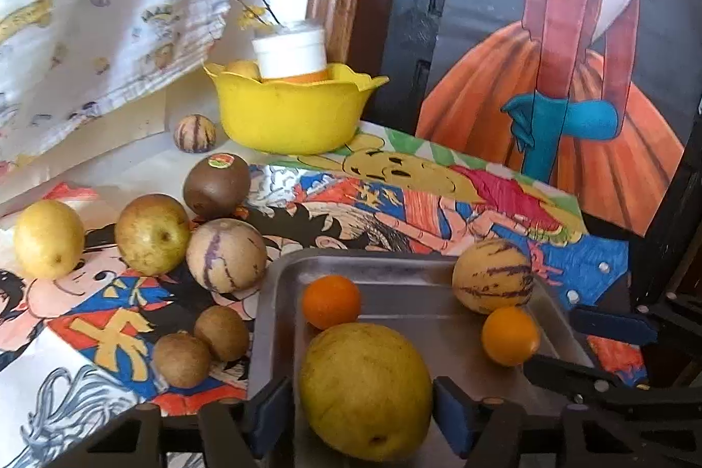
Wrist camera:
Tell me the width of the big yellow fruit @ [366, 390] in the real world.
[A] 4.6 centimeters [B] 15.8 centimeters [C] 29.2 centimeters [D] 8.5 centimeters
A
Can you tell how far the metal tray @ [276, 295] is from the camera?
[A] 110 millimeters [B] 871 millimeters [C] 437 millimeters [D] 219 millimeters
D
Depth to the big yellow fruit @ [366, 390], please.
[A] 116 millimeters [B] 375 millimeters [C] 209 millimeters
A
